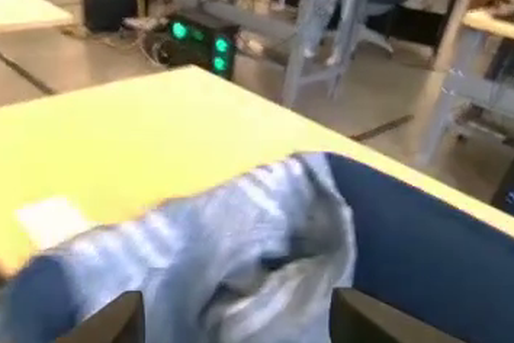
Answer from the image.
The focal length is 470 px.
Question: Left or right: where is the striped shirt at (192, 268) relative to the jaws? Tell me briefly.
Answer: Left!

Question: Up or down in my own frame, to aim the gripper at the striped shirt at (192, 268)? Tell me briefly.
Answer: Move down.

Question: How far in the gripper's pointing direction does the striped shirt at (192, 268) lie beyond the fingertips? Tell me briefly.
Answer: Around 19.3 centimeters to go.

